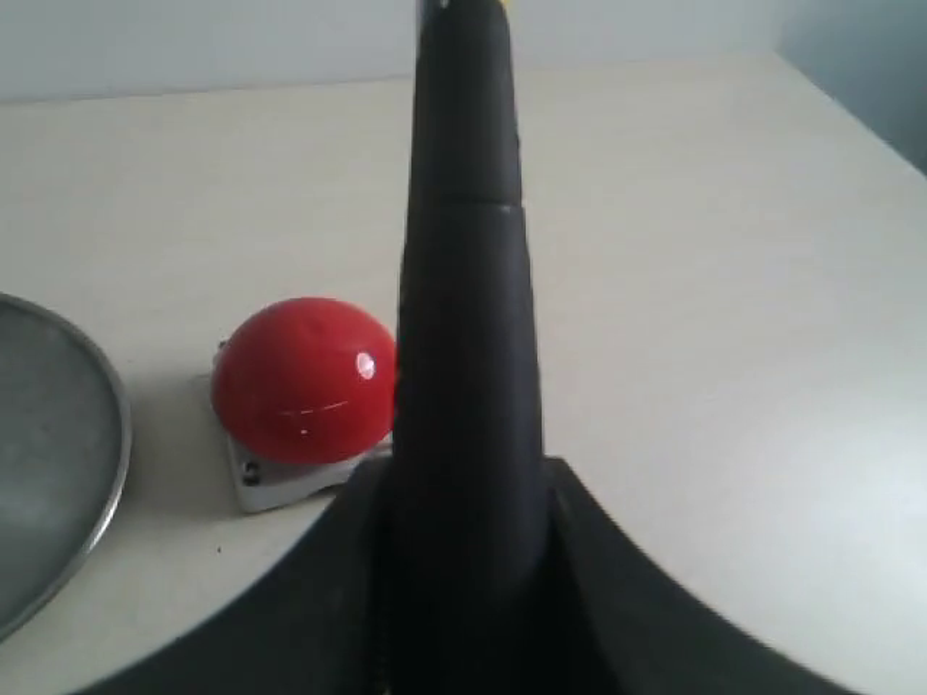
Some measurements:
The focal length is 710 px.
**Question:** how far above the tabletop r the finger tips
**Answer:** 22.1 cm

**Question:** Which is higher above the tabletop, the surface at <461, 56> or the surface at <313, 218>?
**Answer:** the surface at <461, 56>

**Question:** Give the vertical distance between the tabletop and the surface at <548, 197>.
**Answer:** 0.0 cm

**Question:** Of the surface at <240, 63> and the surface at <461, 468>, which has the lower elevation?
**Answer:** the surface at <240, 63>

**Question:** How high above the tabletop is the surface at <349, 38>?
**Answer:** 3.7 cm

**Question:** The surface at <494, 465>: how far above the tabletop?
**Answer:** 25.5 cm

